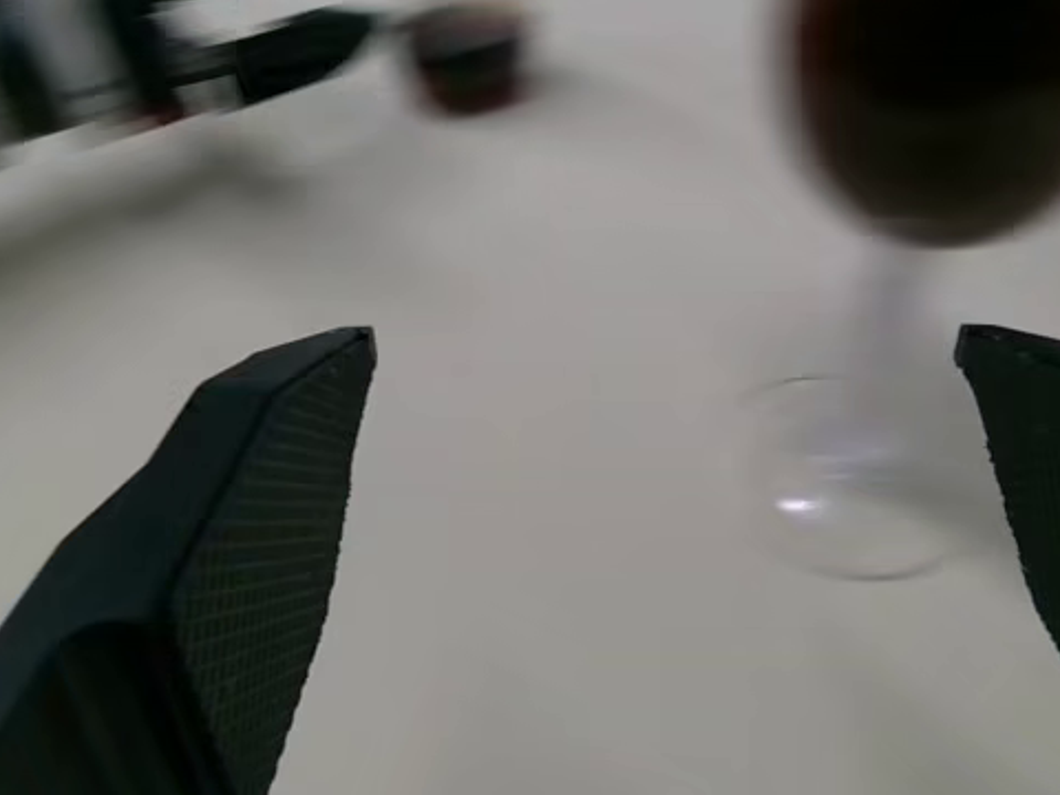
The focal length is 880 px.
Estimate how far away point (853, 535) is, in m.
0.23
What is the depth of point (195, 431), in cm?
6.9
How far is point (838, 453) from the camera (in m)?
0.25
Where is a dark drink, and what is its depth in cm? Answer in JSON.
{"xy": [464, 49], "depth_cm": 38.2}
